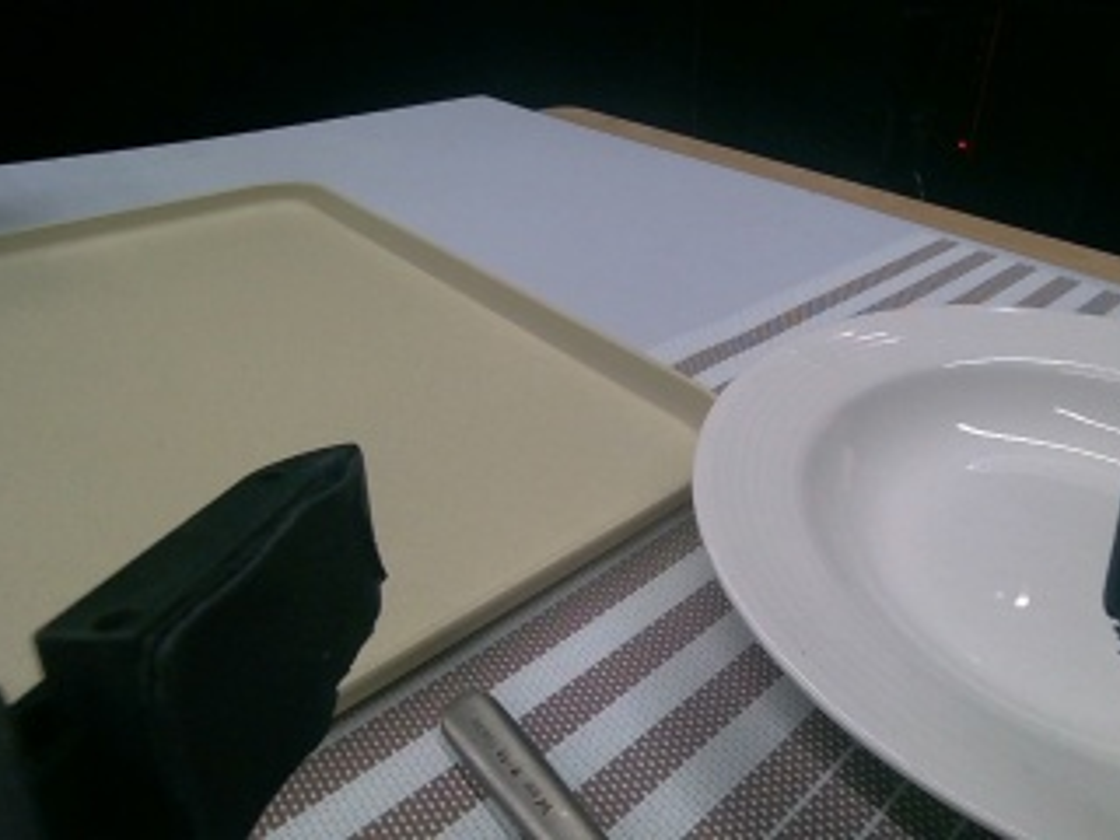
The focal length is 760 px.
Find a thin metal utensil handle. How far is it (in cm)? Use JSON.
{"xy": [495, 747], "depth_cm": 15.9}
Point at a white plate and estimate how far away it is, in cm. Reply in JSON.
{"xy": [915, 446], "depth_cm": 24.0}
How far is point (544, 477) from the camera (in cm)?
24.0
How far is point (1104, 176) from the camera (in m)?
1.648
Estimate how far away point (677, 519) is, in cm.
22.7
